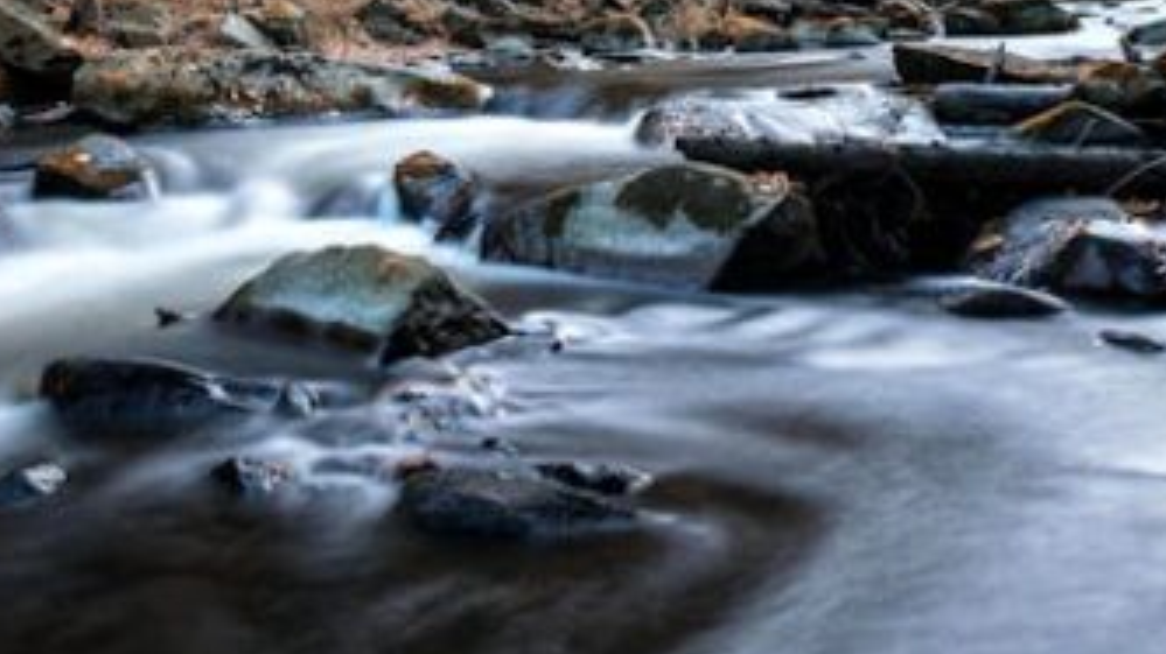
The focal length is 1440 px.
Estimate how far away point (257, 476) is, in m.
5.121
